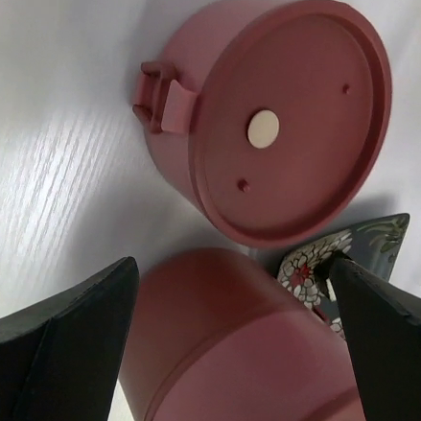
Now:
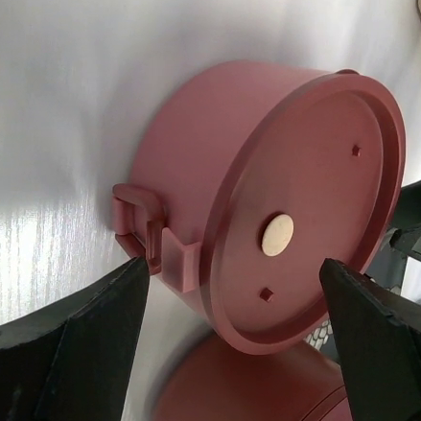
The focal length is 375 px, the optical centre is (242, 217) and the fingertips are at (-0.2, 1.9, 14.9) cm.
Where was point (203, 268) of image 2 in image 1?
[194, 117]
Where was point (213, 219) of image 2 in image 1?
[210, 80]
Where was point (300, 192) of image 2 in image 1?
[289, 99]
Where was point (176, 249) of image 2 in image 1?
[177, 92]
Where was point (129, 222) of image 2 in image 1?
[148, 94]
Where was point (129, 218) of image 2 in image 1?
[148, 91]
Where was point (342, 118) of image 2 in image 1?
[336, 49]
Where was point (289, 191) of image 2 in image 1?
[279, 92]
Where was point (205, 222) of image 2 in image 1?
[203, 81]
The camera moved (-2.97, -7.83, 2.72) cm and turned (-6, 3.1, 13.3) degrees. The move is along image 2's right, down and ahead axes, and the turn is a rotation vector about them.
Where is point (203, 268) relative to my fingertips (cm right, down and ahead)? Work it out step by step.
In image 1: (194, 117)
Lens distortion: small
Corrected for the turn = (194, 117) rotated by (6, -3.1, -13.3) degrees = (144, 90)
Disparity in y = 90 - 268 = -178 px
Pixels from centre = 90 - 217 = -127 px
Depth = (focal length * move down - pixels from centre * move ahead) / disparity = (375 * (-7.83) - (-127) * 2.72) / (-178) = (-2936.25 - (-345.44)) / (-178) = -2590.81 / (-178) = 14.6 cm
Right of the camera = (x - centre x) * depth / focal length = (203 - 242) * 14.6 / 375 = -1.5 cm
Down from the camera = (y - centre y) * depth / focal length = (268 - 217) * 14.6 / 375 = 2.0 cm
From the fingertips = (right, down, depth) - fingertips = (-1.5, 2.0, 14.6) - (-0.2, 1.9, 14.9) = (-1.3, 0.1, -0.3) cm
Between the fingers? yes
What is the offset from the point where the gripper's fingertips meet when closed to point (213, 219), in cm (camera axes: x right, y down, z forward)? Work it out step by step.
In image 1: (210, 80)
Lens distortion: small
Corrected for the turn = (210, 80) rotated by (6, -3.1, -13.3) degrees = (151, 47)
Disparity in y = 47 - 219 = -172 px
Pixels from centre = 47 - 217 = -170 px
Depth = (focal length * move down - pixels from centre * move ahead) / disparity = (375 * (-7.83) - (-170) * 2.72) / (-172) = (-2936.25 - (-462.4)) / (-172) = -2473.85 / (-172) = 14.4 cm
Right of the camera = (x - centre x) * depth / focal length = (213 - 242) * 14.4 / 375 = -1.1 cm
Down from the camera = (y - centre y) * depth / focal length = (219 - 217) * 14.4 / 375 = 0.1 cm
From the fingertips = (right, down, depth) - fingertips = (-1.1, 0.1, 14.4) - (-0.2, 1.9, 14.9) = (-0.9, -1.8, -0.5) cm
Between the fingers? maybe
